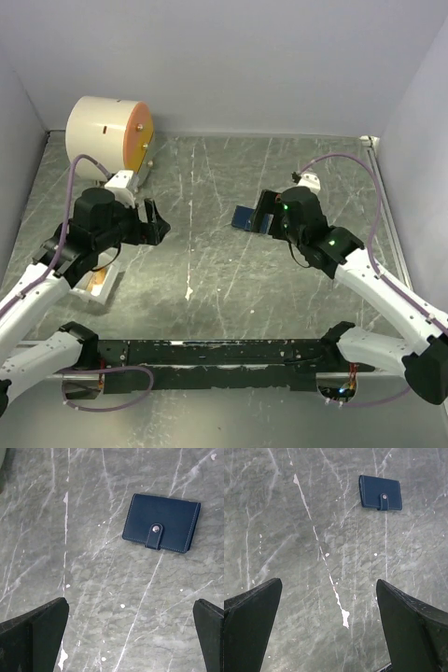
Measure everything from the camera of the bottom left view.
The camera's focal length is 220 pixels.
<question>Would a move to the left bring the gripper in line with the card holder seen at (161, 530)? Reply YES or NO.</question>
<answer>NO</answer>
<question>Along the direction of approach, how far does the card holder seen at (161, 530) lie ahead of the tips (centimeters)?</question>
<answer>17.2</answer>
